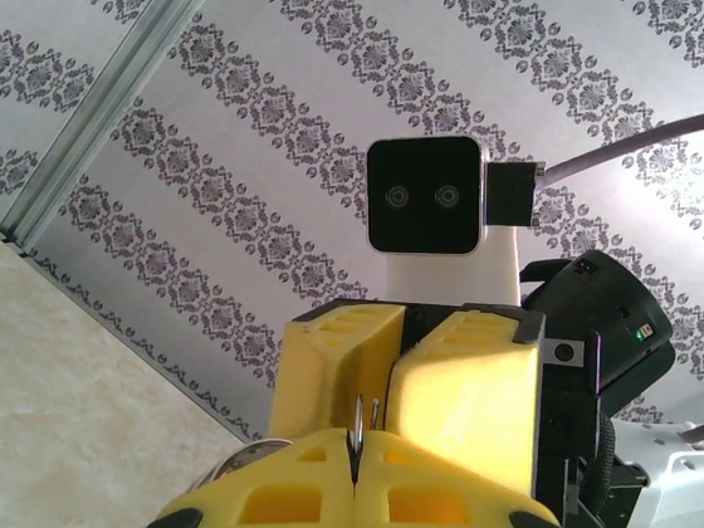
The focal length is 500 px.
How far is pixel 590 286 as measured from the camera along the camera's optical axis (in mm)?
231

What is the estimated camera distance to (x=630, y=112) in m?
0.611

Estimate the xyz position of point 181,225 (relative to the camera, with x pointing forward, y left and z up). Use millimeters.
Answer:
(680, 234, 53)

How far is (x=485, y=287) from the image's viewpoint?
0.586 feet

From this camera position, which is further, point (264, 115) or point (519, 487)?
point (264, 115)

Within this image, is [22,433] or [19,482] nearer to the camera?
[19,482]

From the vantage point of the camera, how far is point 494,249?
0.177m

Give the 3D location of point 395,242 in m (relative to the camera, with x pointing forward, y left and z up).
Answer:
(0.187, -0.016, 0.008)

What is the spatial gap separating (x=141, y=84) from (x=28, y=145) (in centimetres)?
15.8

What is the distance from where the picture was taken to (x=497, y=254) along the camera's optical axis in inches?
6.96

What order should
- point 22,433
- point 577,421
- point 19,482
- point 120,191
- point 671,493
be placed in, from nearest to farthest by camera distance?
point 577,421 → point 671,493 → point 19,482 → point 22,433 → point 120,191

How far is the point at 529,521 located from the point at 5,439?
1.557ft

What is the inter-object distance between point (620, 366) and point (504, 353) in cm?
15.6

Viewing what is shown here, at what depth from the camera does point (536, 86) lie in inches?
24.27

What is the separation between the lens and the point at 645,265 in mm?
639

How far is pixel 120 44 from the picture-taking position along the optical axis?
2.039ft

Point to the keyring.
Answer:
(360, 420)

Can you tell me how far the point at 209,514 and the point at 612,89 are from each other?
0.689 meters
